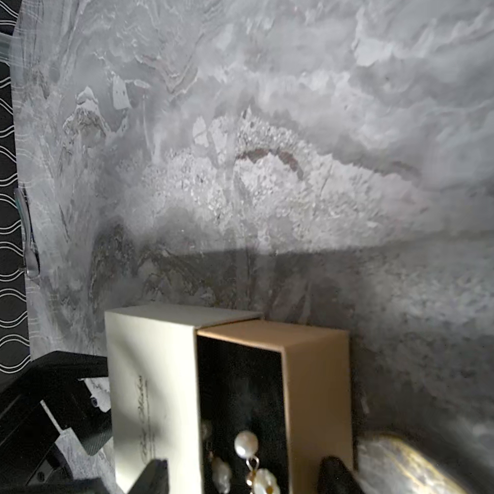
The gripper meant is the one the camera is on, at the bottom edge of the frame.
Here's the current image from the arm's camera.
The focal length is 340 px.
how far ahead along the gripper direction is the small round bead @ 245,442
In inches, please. 0.9in ahead.
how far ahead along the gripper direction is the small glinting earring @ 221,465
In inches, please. 1.1in ahead.
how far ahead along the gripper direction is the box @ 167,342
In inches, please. 1.9in ahead.
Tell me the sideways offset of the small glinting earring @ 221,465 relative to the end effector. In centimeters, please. Close to 1.0cm to the left.
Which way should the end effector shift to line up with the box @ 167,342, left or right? For the box @ 167,342, it's left.
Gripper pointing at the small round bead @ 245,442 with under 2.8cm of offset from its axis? yes
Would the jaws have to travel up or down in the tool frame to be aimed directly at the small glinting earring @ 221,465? Shift down.
